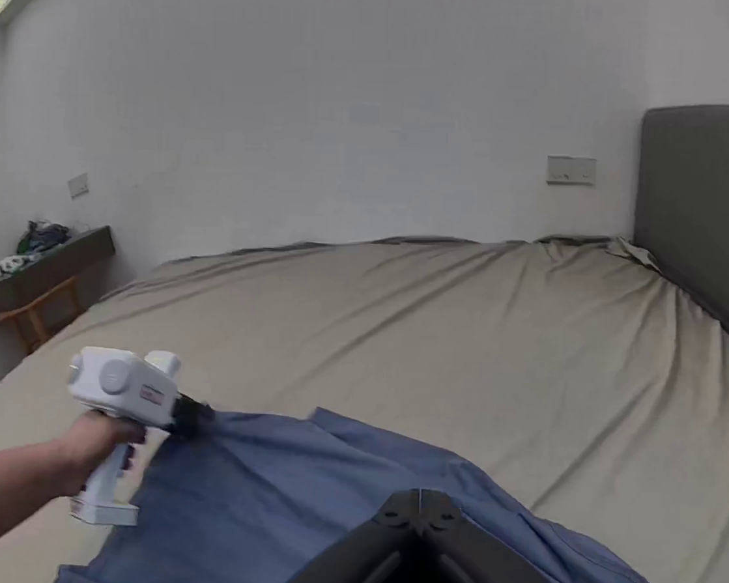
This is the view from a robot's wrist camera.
(1) depth of point (x=657, y=95)
Tell me briefly.
Solution: It's about 0.877 m away.
(2) Of point (x=494, y=351) and point (x=578, y=145), is the latter farther from the camera?
Solution: yes
(3) Quick check: how far is point (x=109, y=391) from point (x=191, y=127)? Tell me briefly.
Solution: Just about 1.320 m.
(4) Point (x=191, y=127) is how far from the camera? Tell me briefly.
Solution: 1.313 m, roughly.
(5) Estimate how far from the lens point (x=615, y=96) is. Tell me briefly.
Solution: Roughly 0.940 m.
(6) Is point (x=109, y=391) or is point (x=681, y=62) the farther one from the camera? Tell me briefly.
Solution: Point (x=681, y=62) is more distant.
(7) Point (x=657, y=95) from point (x=578, y=145), distance? Tell me briefly.
Solution: They're about 0.359 m apart.
